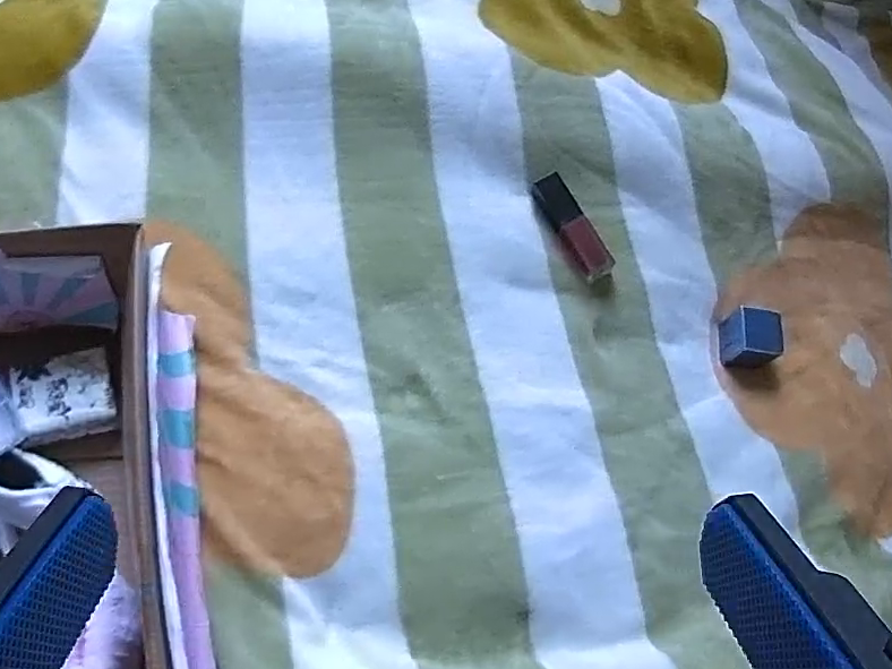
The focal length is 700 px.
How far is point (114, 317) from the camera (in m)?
0.393
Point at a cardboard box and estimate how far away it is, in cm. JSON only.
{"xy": [11, 298], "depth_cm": 36.2}
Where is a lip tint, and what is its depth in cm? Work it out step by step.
Pixel: (558, 206)
Edges: (541, 179), (603, 276)
Size in pixels = sqrt((603 - 541)^2 + (276 - 179)^2) = 115 px
Actual size: about 8.4 cm
Depth = focal length * actual size / size in pixels = 700 * 8.4 / 115 = 51.1 cm
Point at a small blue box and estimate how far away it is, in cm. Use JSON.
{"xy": [753, 328], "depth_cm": 47.1}
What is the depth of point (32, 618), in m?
0.078
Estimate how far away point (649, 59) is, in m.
0.586
